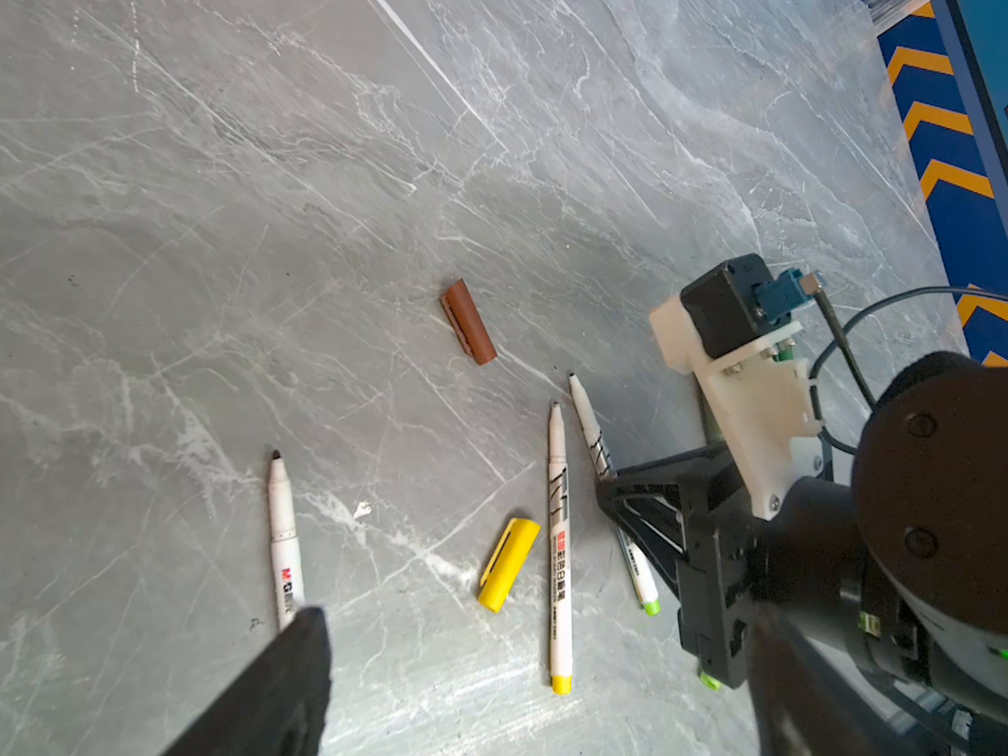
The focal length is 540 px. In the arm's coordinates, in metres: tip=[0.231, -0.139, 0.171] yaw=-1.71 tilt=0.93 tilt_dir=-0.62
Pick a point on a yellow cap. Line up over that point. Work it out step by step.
Yellow cap: at (520, 534)
Going straight down, the gripper lands at: (326, 576)
Gap right in the picture: about 0.085 m
Gap up in the picture: about 0.014 m
Picture right, in the arm's axes = (cos(yaw), sin(yaw)) = (cos(-1.71), sin(-1.71)) = (-0.139, -0.990)
Picture up, in the arm's axes = (-sin(yaw), cos(yaw)) = (0.990, -0.139)
Move = gap right * picture right + gap up * picture up = 0.085 * (-0.139, -0.990) + 0.014 * (0.990, -0.139) = (0.002, -0.086) m
Goal = tip + move = (0.231, -0.139) + (0.002, -0.086) = (0.233, -0.225) m
Length of the move = sqrt(0.002^2 + (-0.086)^2) = 0.086 m
Lined up to begin with (within 0.02 m)? 0.086 >= 0.02, so no
